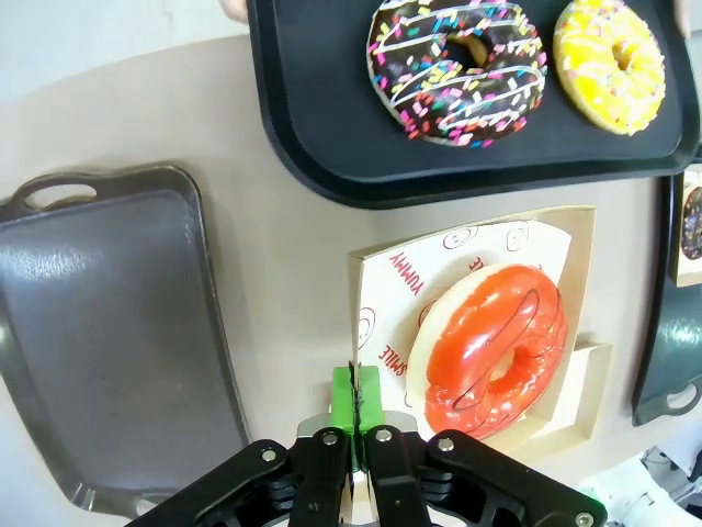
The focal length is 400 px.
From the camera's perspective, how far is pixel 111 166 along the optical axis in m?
0.293

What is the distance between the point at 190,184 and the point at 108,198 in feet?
0.293

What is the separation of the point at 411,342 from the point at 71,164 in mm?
326

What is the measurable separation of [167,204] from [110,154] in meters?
0.073

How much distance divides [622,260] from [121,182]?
509mm

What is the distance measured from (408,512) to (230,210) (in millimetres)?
286

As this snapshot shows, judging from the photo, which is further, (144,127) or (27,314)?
(27,314)

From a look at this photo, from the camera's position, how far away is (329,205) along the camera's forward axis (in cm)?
32.7

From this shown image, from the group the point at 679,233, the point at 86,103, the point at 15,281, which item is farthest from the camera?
the point at 679,233

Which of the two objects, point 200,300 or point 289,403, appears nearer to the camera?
point 200,300

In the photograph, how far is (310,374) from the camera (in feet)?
1.198

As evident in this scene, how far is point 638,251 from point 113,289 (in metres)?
0.557

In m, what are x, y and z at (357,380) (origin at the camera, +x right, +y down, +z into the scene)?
(0.002, 0.038, 0.134)

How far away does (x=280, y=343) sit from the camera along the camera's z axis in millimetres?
353

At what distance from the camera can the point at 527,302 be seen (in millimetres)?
165

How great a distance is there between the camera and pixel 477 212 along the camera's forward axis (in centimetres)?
34.3

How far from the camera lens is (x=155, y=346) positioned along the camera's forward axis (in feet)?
1.104

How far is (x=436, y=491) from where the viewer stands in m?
0.097

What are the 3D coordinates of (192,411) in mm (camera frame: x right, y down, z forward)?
(-158, 141, 358)

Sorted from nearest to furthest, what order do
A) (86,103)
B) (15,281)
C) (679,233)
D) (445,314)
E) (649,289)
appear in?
(445,314) → (86,103) → (15,281) → (679,233) → (649,289)

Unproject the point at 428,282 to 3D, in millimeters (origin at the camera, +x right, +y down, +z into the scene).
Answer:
(32, 5, 160)

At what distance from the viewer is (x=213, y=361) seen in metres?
0.347
